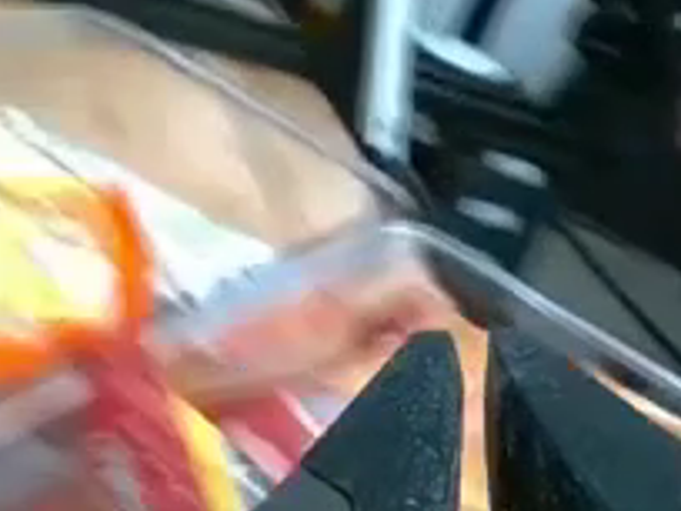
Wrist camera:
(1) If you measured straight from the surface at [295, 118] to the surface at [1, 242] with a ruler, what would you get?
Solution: 48.1 centimetres.
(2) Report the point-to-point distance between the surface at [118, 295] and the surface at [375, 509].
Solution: 21.6 centimetres.
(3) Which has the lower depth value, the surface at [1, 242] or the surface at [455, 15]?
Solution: The surface at [1, 242].
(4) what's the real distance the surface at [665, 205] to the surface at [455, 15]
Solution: 92.2 centimetres.
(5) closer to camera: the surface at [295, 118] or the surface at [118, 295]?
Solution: The surface at [118, 295].
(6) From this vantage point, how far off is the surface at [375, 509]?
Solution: 6.9 centimetres.
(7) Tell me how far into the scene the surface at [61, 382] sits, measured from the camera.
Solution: 22.1 centimetres.
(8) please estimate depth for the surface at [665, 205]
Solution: 347.5 centimetres.
